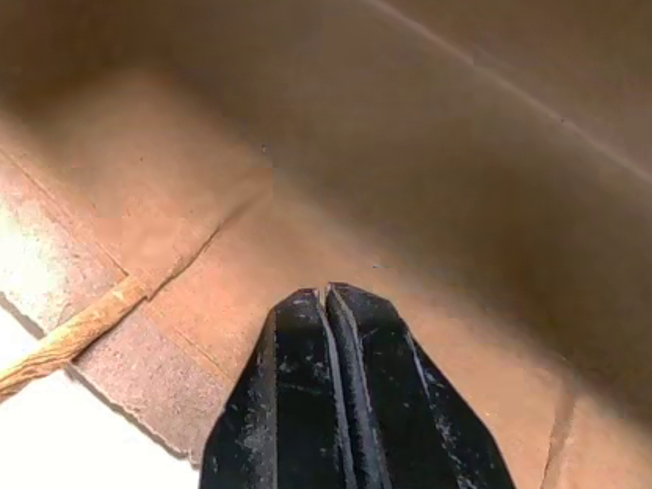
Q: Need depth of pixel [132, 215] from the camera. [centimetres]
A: Depth: 11.0 cm.
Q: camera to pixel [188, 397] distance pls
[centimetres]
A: I'd estimate 9.1 cm.
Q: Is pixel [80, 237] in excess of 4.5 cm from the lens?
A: Yes.
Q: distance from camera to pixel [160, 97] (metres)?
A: The depth is 0.137 m.
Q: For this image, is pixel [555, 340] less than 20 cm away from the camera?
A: Yes.
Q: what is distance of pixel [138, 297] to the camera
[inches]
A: The camera is 3.9 in from pixel [138, 297].
